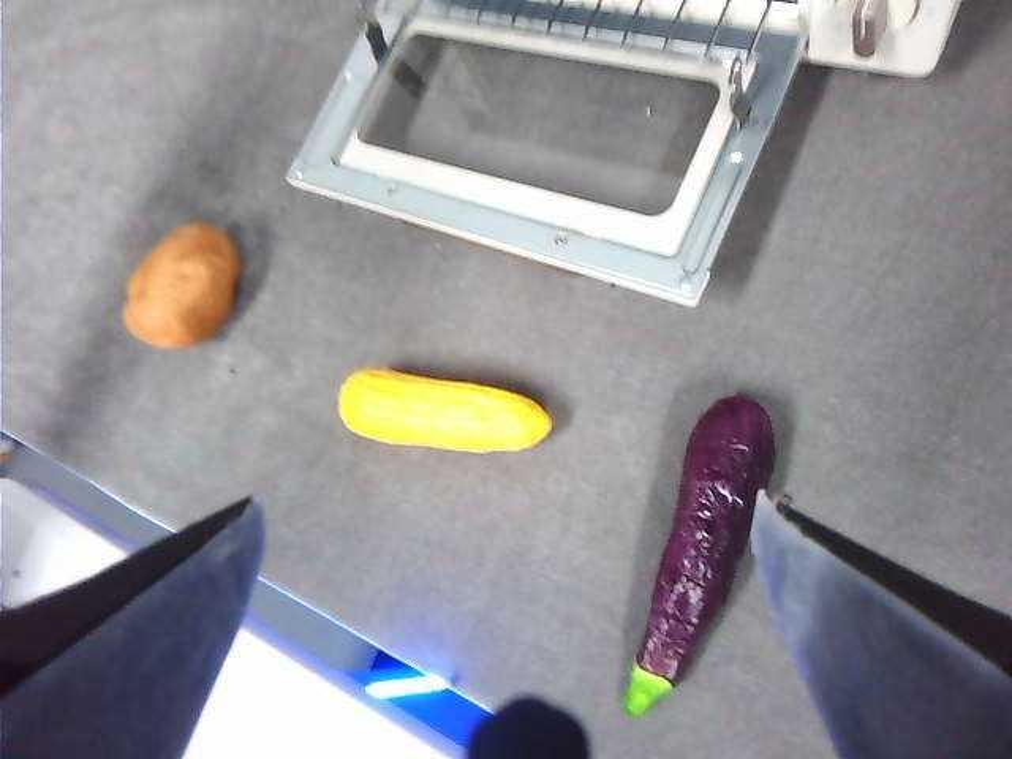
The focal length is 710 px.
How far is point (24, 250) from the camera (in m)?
0.623
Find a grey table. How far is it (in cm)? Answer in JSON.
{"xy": [887, 315], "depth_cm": 38.2}
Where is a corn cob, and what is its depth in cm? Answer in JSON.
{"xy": [446, 413], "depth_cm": 41.1}
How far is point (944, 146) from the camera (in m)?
0.392
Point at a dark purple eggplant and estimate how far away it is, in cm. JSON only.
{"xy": [712, 539], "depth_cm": 35.4}
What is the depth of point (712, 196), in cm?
38.7
